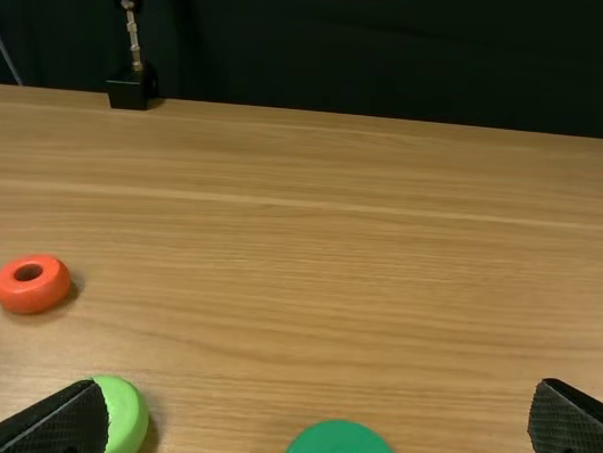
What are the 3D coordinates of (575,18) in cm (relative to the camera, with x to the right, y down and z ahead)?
(36.8, -27.9, 58.6)

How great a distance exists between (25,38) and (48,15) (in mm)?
56

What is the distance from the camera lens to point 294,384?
0.257 meters

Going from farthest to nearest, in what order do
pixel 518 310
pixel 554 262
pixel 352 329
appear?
pixel 554 262
pixel 518 310
pixel 352 329

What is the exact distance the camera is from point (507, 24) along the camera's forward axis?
0.600 metres

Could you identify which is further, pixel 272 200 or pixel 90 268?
pixel 272 200

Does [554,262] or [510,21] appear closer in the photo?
[554,262]

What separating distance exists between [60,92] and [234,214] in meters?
0.369

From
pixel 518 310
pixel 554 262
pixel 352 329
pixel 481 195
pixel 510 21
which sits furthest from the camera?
pixel 510 21

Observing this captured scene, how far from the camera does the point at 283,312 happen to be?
0.304 metres

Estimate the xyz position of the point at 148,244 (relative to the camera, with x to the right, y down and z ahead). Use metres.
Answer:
(-0.121, 0.014, 0.354)

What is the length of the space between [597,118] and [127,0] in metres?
0.673

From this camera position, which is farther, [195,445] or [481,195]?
[481,195]

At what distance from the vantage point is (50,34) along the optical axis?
26.31 inches

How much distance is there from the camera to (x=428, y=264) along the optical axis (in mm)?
356

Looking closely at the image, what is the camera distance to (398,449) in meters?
0.228

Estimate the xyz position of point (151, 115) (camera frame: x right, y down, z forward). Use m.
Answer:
(-0.185, -0.137, 0.555)

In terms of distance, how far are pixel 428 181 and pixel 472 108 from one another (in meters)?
0.268

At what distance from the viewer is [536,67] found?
0.624 m

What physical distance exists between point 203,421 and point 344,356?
0.305 ft

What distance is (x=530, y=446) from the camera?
23.3 cm

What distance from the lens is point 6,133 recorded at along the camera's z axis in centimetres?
49.1

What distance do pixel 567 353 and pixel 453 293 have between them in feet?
0.278
